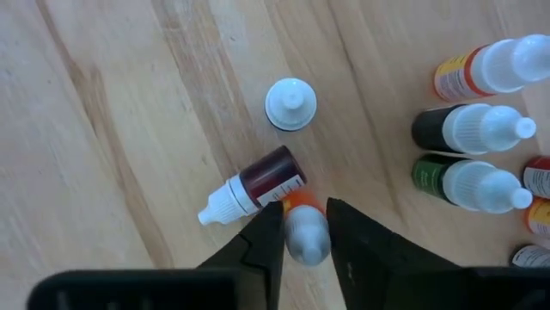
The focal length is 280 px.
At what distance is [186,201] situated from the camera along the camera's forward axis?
0.420ft

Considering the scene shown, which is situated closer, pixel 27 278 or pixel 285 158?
pixel 285 158

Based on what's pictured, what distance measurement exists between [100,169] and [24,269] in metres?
0.062

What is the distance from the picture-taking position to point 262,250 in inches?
2.62

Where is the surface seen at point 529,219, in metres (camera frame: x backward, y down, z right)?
(-0.126, 0.028, 0.115)

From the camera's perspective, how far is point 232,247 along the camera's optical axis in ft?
0.223

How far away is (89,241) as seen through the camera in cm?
13.0

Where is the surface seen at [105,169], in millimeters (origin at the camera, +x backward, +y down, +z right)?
(-127, 5, -79)

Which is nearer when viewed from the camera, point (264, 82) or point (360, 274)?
point (360, 274)

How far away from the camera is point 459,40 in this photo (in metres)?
0.121

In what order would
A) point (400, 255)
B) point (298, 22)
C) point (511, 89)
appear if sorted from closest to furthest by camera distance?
point (400, 255)
point (511, 89)
point (298, 22)

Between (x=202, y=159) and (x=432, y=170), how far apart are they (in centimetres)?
9.7

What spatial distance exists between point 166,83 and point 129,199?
2.20 inches

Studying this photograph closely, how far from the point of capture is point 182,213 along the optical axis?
0.129m

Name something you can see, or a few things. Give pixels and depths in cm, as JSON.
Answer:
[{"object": "white cap", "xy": [306, 232], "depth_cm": 8.9}, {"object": "dark red bottle", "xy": [257, 184], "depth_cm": 11.0}]

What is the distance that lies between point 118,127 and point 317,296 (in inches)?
4.77

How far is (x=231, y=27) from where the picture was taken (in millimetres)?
121

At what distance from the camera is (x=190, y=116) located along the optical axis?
0.124 metres
